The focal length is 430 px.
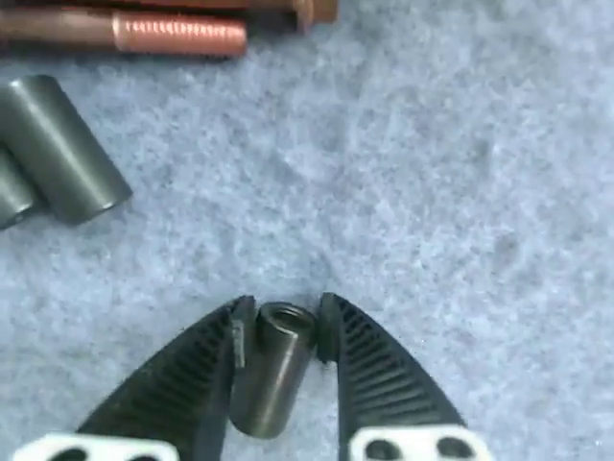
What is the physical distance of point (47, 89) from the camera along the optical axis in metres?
0.11

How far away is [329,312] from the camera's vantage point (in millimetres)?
116

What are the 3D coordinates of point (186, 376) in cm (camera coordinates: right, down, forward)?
(-2.4, 3.2, 9.1)

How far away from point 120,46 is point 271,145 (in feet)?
0.15

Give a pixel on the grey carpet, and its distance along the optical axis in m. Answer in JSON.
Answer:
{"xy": [451, 192], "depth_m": 0.131}

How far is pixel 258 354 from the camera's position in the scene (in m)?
0.12

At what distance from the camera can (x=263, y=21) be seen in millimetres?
119

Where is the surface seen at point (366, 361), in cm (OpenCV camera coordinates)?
(1.4, 3.1, 9.6)

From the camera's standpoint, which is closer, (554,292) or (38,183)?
(38,183)

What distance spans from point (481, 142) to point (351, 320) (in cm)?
6.4

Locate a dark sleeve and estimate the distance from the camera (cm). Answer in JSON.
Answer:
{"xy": [273, 369], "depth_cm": 11.4}

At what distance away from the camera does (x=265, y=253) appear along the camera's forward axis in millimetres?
132

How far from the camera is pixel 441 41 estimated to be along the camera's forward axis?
0.12m

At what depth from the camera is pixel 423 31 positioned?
121mm

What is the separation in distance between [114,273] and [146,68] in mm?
60

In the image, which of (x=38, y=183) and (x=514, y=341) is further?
(x=514, y=341)

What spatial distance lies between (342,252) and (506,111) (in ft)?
0.20

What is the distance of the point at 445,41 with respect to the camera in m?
0.12
